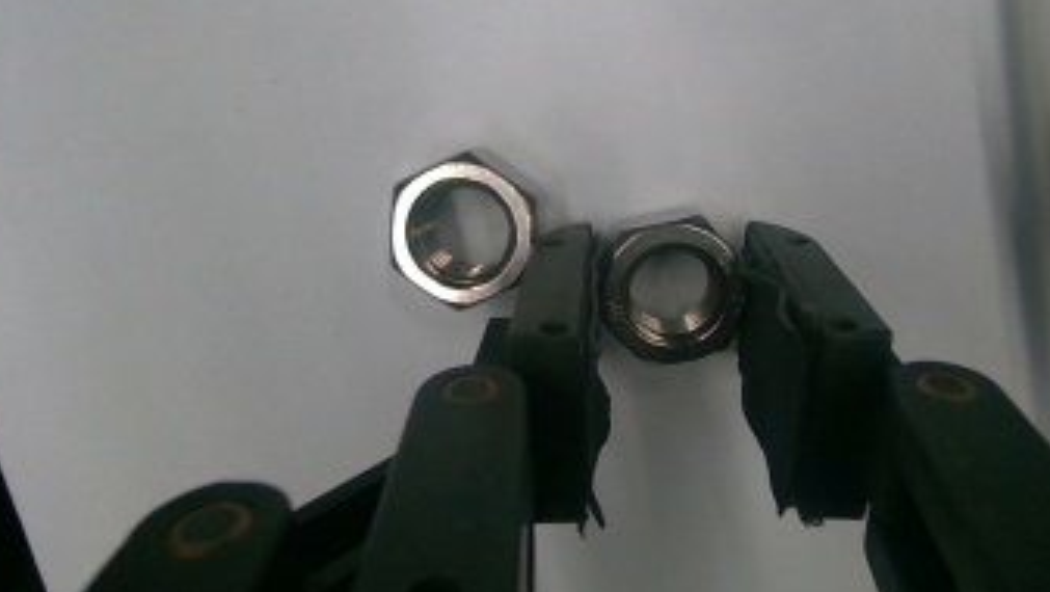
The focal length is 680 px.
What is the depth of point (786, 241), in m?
0.085
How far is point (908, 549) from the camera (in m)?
0.063
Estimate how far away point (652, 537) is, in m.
0.116
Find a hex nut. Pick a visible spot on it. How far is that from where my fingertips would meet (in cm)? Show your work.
Where the fingertips would meet: at (666, 276), depth ≈ 11.2 cm
Hex nut: at (456, 278), depth ≈ 10.0 cm
Ahead = object depth - fingertip depth = 10.0 - 11.2 = -1.2 cm
Right of the fingertips ≈ -3.2 cm
Down from the fingertips ≈ 0.0 cm
Total distance = √(ahead² + right² + down²) = √((-1.2)² + (-3.2)² + 0.0²) = 3.4 cm
